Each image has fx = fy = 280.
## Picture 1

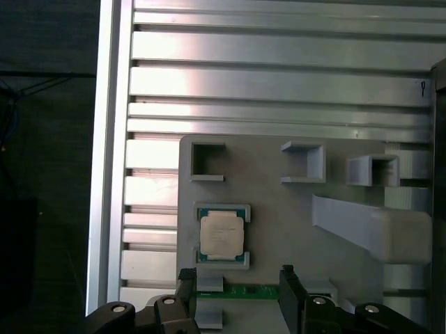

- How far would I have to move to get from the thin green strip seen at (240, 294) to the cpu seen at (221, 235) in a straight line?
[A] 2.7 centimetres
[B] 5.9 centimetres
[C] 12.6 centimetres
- [B]
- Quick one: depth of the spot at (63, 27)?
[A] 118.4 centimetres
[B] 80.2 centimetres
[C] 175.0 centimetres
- [A]
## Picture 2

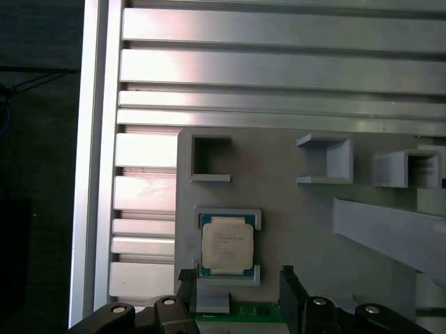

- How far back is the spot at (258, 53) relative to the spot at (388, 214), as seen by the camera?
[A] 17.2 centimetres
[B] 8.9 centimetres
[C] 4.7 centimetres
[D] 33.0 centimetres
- [B]
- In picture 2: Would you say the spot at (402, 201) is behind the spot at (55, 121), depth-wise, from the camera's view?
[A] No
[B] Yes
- [A]
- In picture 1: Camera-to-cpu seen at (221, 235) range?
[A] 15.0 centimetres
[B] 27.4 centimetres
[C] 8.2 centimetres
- [B]
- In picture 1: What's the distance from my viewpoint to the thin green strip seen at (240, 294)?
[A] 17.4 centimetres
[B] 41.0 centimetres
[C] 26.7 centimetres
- [C]
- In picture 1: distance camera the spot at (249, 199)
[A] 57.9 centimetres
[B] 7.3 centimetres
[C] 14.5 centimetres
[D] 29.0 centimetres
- [D]
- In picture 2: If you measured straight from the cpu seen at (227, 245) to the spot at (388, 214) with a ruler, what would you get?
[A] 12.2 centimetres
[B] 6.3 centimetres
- [A]
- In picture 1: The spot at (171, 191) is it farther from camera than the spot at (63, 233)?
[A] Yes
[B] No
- [B]
